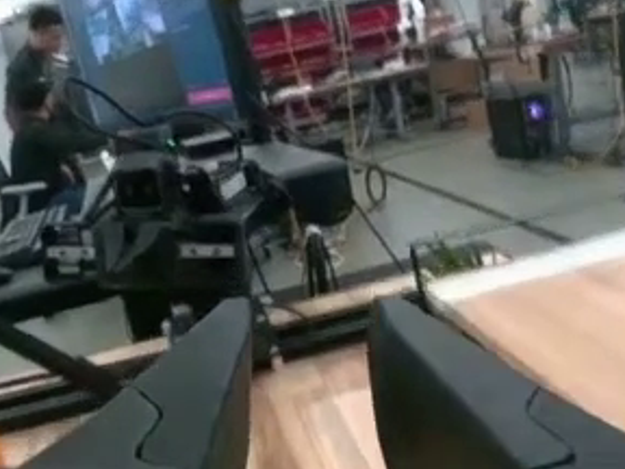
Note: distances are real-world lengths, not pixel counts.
the spot at (372, 467)–the spot at (417, 467) distance ... 0.528 m
which nearer the spot at (417, 467) or the spot at (383, 153) ... the spot at (417, 467)
distance from camera to the spot at (602, 387) ... 0.359 m
camera depth of the spot at (389, 237) ... 4.095 m
the spot at (411, 292) depth from viewpoint ... 0.920 m
